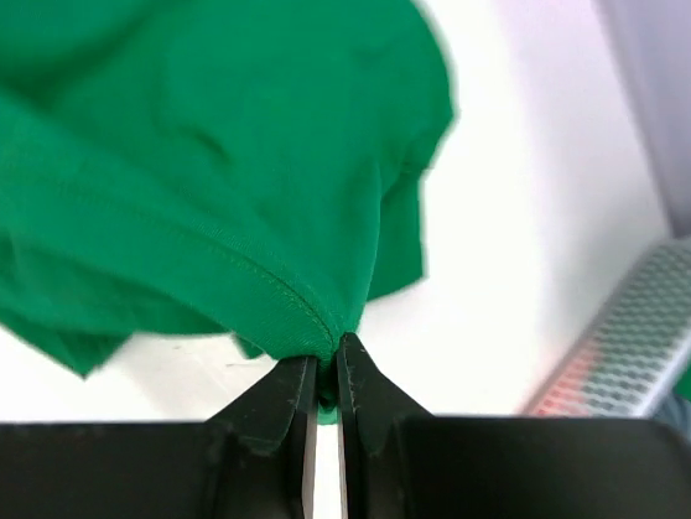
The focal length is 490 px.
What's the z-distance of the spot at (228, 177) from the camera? ~19.6 centimetres.
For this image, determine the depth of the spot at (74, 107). ~18.5 centimetres.
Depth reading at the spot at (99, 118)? ~18.7 centimetres.
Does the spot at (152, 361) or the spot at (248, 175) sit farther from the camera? The spot at (152, 361).
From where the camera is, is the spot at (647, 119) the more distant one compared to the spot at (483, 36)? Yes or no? Yes.
